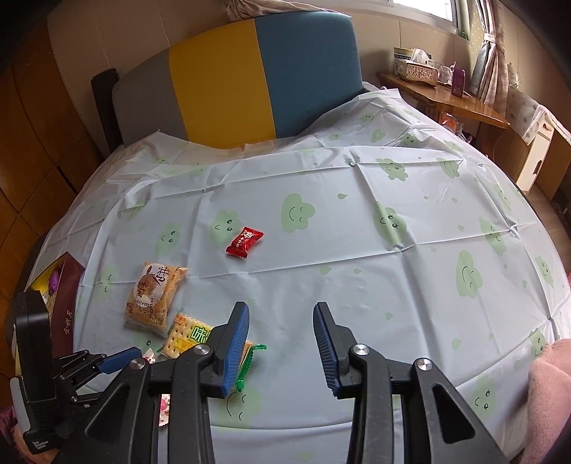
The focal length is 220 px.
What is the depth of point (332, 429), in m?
0.14
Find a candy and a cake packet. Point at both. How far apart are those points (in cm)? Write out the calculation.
Candy: pixel (244, 242), depth ~ 25.8 cm
Cake packet: pixel (153, 294), depth ~ 22.1 cm
Offset across the image ~ 12.1 cm
Depth offset = 25.8 - 22.1 = 3.7 cm
Distance = sqrt(offset across the image**2 + depth offset**2) = sqrt(12.1**2 + 3.7**2) = 12.7 cm
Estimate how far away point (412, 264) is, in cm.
21.5
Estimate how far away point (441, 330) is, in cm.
16.6
